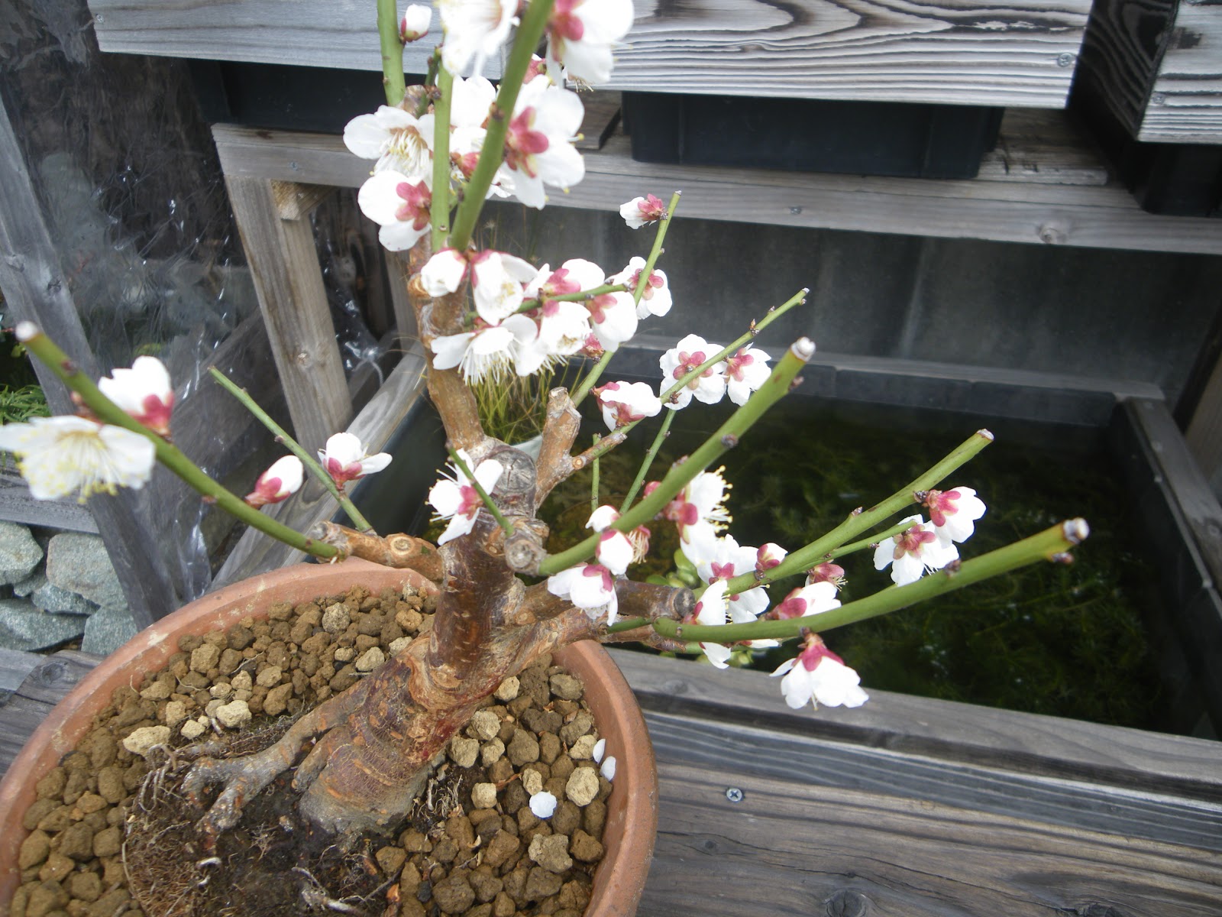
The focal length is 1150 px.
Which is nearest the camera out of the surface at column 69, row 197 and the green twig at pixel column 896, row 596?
The green twig at pixel column 896, row 596.
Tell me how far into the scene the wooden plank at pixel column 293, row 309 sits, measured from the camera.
65 cm.
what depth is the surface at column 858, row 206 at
58 cm.
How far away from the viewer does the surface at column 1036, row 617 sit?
70 cm.
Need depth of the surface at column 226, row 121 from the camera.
59 cm.
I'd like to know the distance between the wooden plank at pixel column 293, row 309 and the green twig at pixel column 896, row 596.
45 cm.
